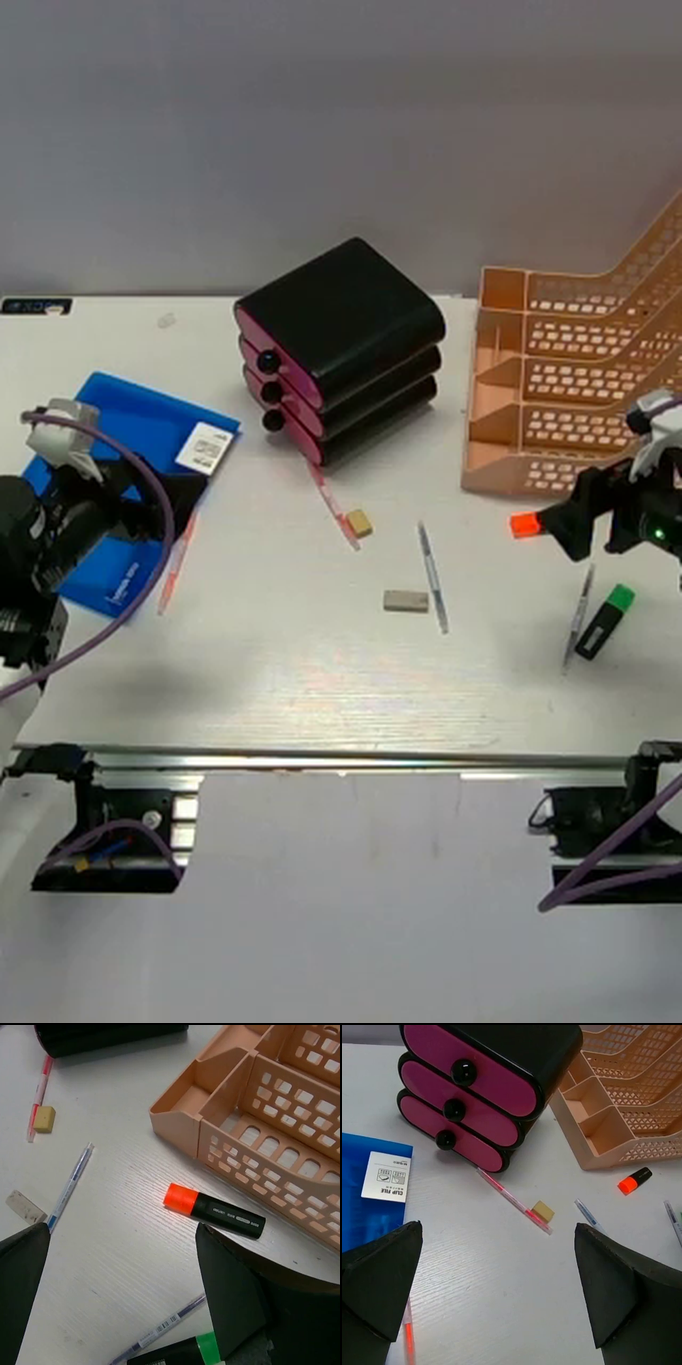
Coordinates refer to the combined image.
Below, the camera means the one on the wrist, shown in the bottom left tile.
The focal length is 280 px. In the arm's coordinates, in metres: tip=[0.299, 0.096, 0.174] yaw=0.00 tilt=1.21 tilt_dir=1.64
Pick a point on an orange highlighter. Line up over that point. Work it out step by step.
Orange highlighter: pixel (213, 1211)
Going straight down, the gripper lands at: (155, 1259)
Error right in the picture ~ 0.063 m
Error up in the picture ~ 0.047 m
Picture right, in the arm's axes = (cos(yaw), sin(yaw)) = (cos(0.00), sin(0.00)) = (1.000, 0.000)
Picture up, in the arm's axes = (-sin(yaw), cos(yaw)) = (0.000, 1.000)
Move = error right * picture right + error up * picture up = 0.063 * (1.000, 0.000) + 0.047 * (0.000, 1.000) = (0.063, 0.047) m
New position = tip + move = (0.299, 0.096) + (0.063, 0.047) = (0.362, 0.143) m
Length of the move = sqrt(0.063**2 + 0.047**2) = 0.079 m
Lined up already (within 0.02 m)? 0.079 >= 0.02, so no
